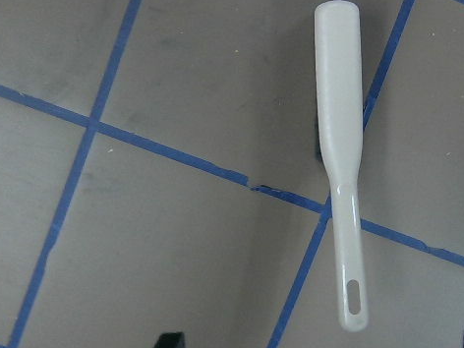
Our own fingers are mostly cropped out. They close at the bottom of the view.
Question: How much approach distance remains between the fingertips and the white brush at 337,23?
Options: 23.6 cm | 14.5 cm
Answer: 23.6 cm

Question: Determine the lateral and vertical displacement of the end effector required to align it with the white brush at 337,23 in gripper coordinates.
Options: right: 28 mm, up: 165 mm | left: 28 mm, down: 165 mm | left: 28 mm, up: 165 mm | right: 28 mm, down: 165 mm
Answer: right: 28 mm, up: 165 mm

